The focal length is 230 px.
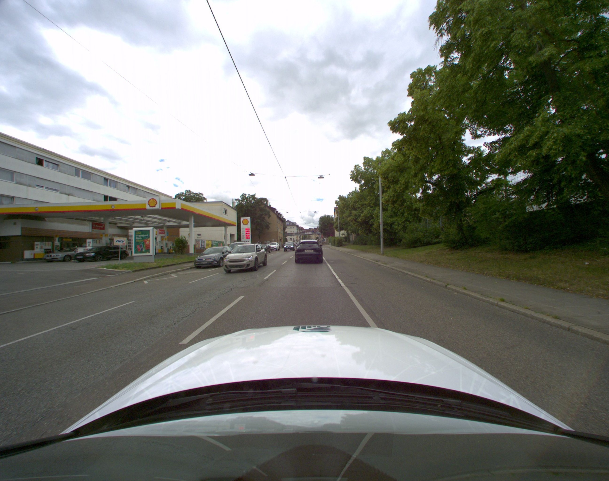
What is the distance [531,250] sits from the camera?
32.2ft

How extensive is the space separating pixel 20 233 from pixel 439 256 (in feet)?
125

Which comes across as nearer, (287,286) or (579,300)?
(579,300)

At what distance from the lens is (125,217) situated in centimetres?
2726

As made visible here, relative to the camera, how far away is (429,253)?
50.0 feet

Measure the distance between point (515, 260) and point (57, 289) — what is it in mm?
18159

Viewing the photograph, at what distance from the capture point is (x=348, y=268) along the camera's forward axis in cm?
1281

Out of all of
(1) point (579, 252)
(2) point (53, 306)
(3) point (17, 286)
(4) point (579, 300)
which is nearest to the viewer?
(4) point (579, 300)

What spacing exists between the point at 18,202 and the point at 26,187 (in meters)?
1.83

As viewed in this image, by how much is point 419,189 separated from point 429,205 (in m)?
3.99

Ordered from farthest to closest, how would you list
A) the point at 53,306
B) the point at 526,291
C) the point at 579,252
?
the point at 579,252
the point at 53,306
the point at 526,291

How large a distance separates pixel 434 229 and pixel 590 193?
12589 millimetres

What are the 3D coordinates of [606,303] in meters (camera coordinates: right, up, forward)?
(5.97, -1.27, 4.57)

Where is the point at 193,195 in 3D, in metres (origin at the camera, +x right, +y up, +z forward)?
(-31.68, 11.92, 62.42)

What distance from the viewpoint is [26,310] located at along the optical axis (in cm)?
631

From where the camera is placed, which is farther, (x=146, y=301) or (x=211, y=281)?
(x=211, y=281)

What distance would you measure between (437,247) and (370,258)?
4.98 meters

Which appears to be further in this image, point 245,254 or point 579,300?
point 245,254

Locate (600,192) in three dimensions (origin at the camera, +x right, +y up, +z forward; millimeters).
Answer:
(9130, 1447, 7121)

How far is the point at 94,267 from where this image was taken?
48.8 ft

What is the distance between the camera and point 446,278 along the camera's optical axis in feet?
26.1

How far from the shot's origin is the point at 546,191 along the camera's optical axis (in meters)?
8.49

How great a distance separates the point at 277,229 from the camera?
231ft
